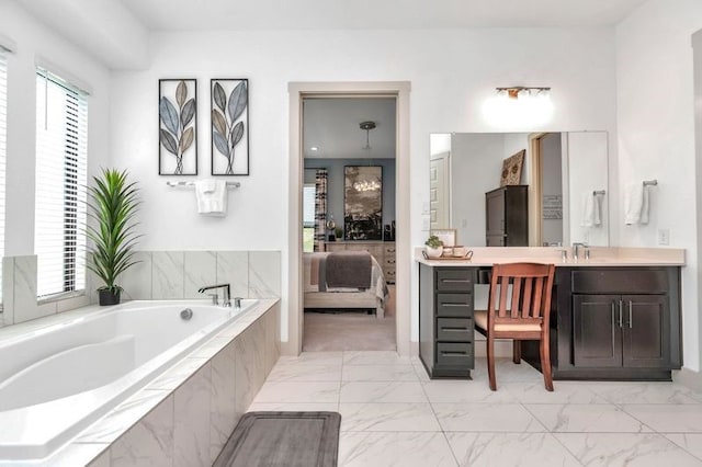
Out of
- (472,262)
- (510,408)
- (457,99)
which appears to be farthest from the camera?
(457,99)

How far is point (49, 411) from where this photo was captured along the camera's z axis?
3.51ft

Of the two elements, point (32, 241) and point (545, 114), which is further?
point (545, 114)

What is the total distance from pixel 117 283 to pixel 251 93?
1.89 metres

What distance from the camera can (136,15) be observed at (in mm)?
2910

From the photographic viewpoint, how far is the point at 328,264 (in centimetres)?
466

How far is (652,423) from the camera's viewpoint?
78.3 inches

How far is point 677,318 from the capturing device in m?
2.50

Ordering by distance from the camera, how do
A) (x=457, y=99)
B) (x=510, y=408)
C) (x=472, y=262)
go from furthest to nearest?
1. (x=457, y=99)
2. (x=472, y=262)
3. (x=510, y=408)

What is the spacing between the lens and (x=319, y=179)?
764 centimetres

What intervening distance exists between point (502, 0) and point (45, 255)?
360cm

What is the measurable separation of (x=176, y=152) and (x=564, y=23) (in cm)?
330

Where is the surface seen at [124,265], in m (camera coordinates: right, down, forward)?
(-1.77, 0.25, 3.00)

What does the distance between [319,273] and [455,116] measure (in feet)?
7.97

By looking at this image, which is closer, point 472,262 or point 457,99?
point 472,262

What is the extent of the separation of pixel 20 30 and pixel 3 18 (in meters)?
0.11

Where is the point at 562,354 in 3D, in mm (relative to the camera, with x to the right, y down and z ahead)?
(1395, 801, 2533)

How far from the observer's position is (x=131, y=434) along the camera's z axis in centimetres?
103

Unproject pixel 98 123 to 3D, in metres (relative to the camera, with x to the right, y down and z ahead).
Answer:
(-1.99, -0.87, 3.01)

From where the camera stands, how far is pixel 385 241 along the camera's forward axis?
7.46 m

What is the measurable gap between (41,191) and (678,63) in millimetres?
4249

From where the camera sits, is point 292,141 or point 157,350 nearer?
point 157,350

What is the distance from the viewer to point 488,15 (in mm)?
2945
